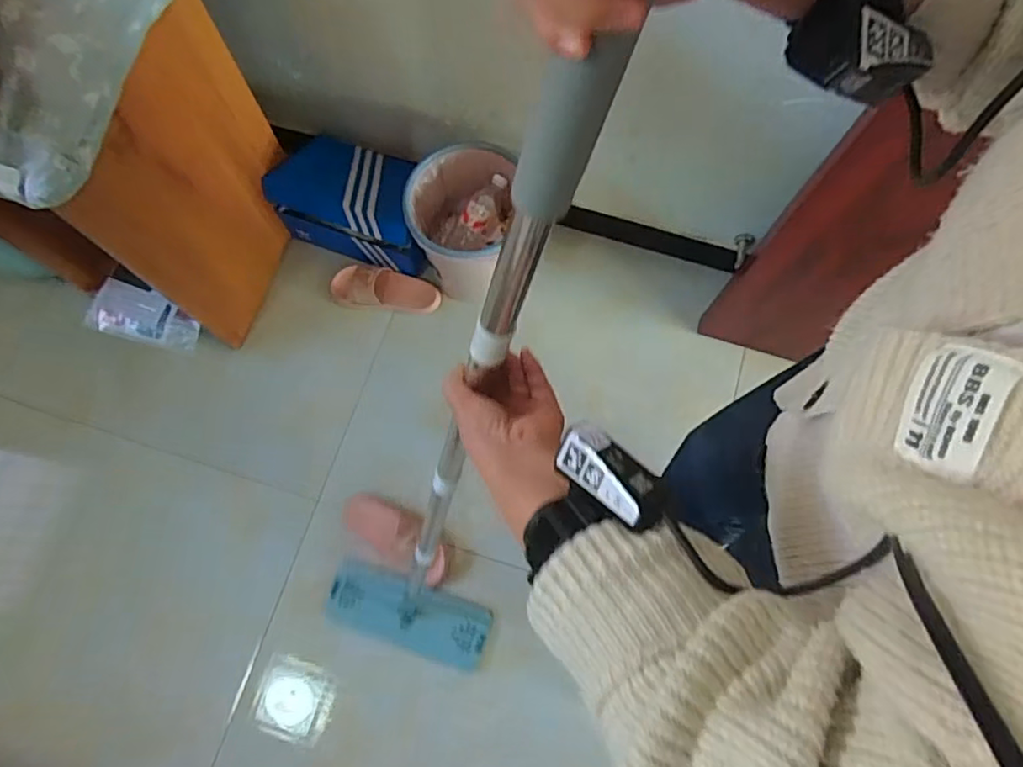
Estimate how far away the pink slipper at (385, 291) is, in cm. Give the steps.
Opposite edges: (330, 282), (442, 294)
Physical size parallel to the image plane ≈ 26.4 cm
Size in pixels = √((442 - 330)² + (294 - 282)²) = 113 px
Focal length ≈ 600 px
Depth = focal length × physical size / size in pixels = 600 × 26.4 / 113 = 140.2 cm
